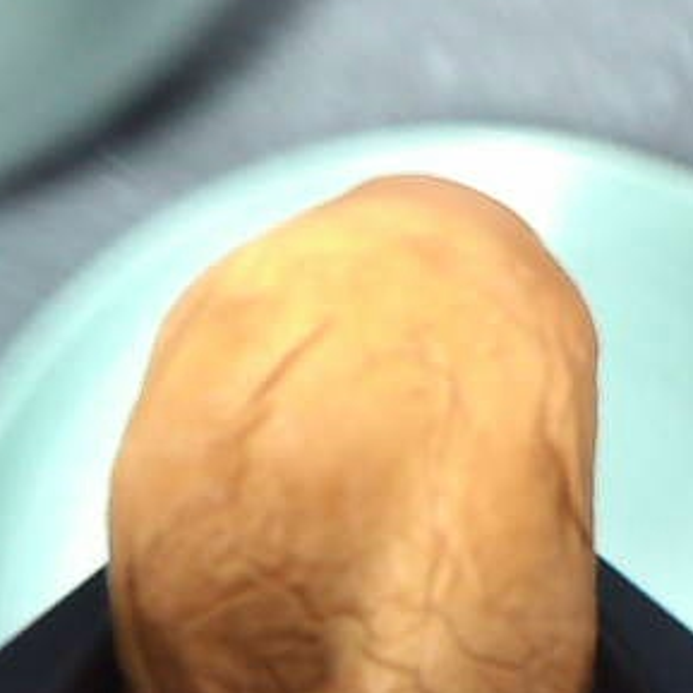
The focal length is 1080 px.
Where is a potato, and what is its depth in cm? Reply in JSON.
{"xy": [353, 550], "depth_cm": 9.2}
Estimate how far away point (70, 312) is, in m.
0.214
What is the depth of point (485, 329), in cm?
10.0
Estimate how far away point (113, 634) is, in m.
0.102
